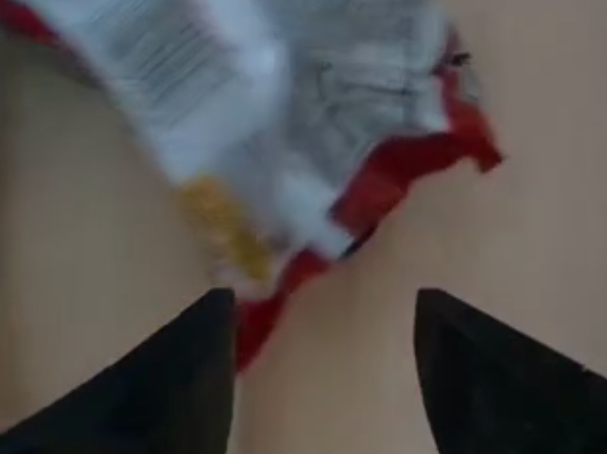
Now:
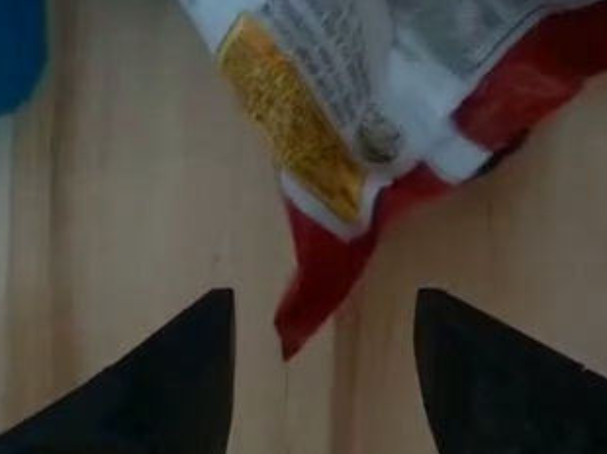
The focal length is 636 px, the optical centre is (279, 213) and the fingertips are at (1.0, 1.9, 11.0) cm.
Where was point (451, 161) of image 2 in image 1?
[328, 243]
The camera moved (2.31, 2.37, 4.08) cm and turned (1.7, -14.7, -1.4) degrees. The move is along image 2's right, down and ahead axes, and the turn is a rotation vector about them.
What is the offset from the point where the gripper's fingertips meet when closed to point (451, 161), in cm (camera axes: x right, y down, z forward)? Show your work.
In image 1: (328, 243)
Lens distortion: small
Corrected for the turn = (328, 243) rotated by (-1.7, 14.7, 1.4) degrees = (499, 268)
Shift in y = 268 − 161 = 107 px
Pixels from centre = 268 − 213 = 55 px
Depth = (focal length × move down − pixels from centre × move ahead) ÷ shift = (636 × 2.37 − 55 × 4.08) ÷ 107 = (1507.32 − 224.4) ÷ 107 = 1282.92 ÷ 107 = 12.0 cm
Right of the camera = (x − centre x) × depth ÷ focal length = (451 − 279) × 12.0 ÷ 636 = 3.2 cm
Down from the camera = (y − centre y) × depth ÷ focal length = (161 − 213) × 12.0 ÷ 636 = -1.0 cm
Offset = (right, down, depth) − fingertips = (3.2, -1.0, 12.0) − (1.0, 1.9, 11.0) = (2.2, -2.9, 1.0) cm
Would closing now pinch that exact spot? no
